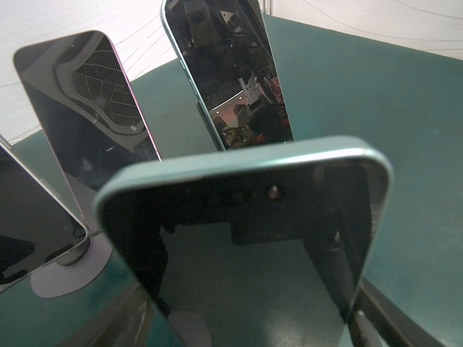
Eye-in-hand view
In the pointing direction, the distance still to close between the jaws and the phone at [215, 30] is 9.2 centimetres.
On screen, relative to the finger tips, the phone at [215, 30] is higher.
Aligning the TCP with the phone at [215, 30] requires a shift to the left.
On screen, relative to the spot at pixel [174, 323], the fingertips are higher.
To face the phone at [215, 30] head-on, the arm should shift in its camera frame up.
